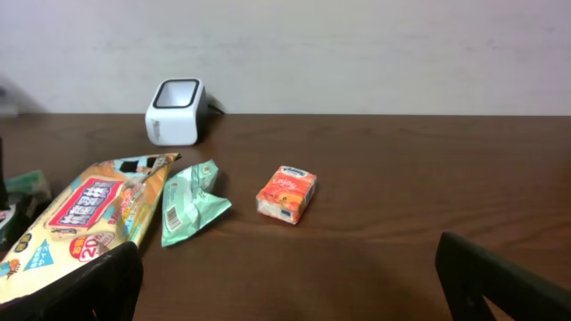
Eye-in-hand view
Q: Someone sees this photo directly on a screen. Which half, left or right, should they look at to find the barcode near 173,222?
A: left
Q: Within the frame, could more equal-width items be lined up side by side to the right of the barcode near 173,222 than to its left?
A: yes
